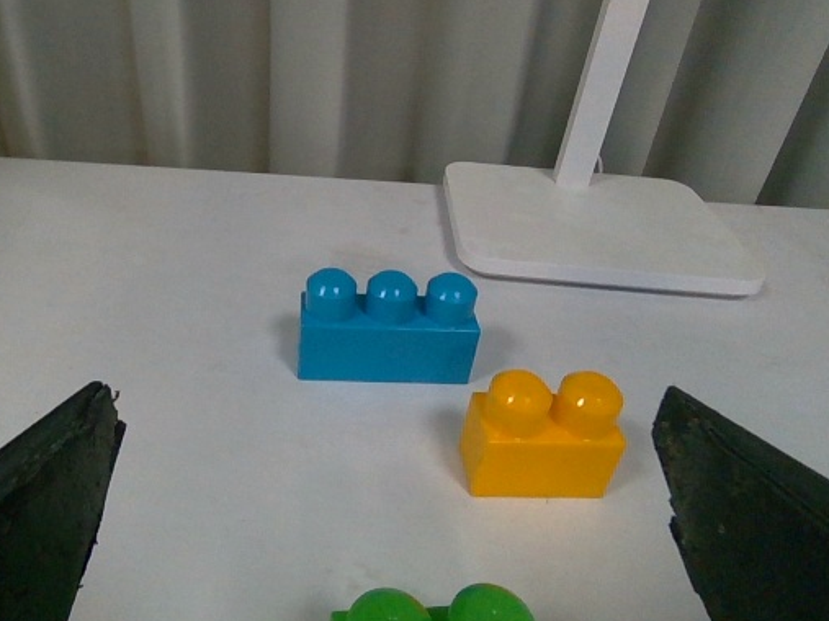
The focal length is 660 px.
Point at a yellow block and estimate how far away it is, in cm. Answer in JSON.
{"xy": [535, 442], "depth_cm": 28.3}
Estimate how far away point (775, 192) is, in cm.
65.5
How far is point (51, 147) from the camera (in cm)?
63.5
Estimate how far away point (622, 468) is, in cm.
32.0
